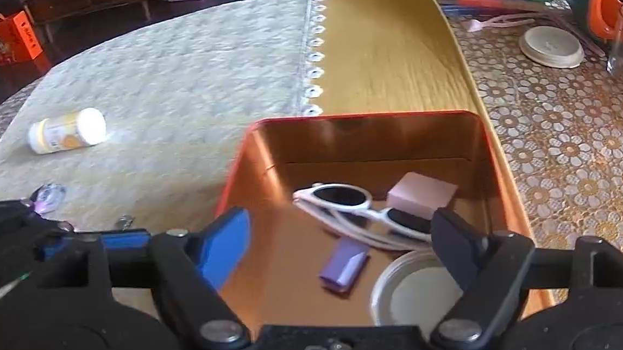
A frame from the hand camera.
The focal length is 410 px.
- Is the pink block @ (418, 194)'s width bigger than 2.8 cm? True or false?
- true
